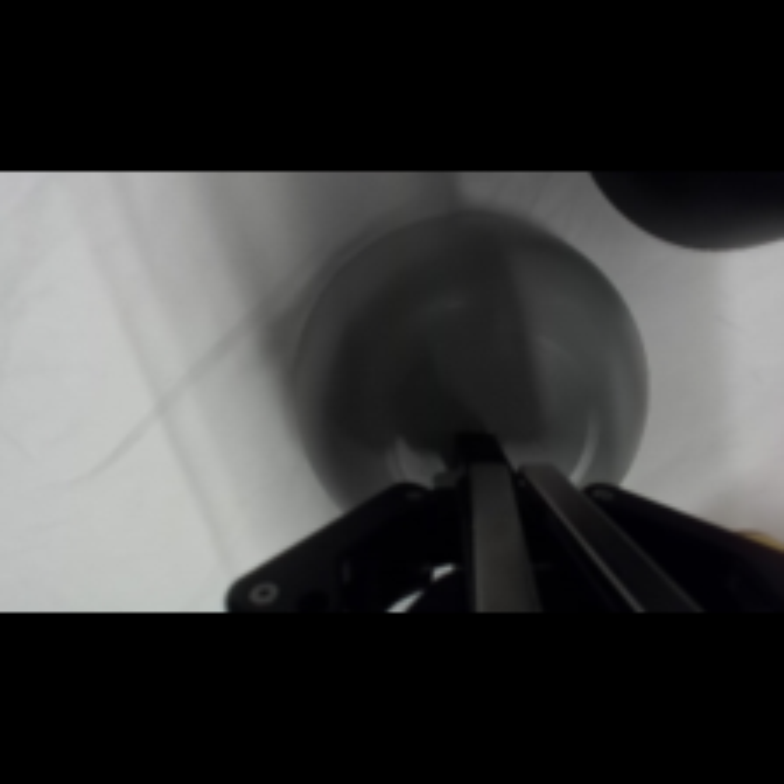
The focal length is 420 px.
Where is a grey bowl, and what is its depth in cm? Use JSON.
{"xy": [435, 330], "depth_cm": 15.9}
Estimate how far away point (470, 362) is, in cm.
15.8
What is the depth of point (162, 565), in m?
0.246
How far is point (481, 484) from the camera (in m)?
0.114
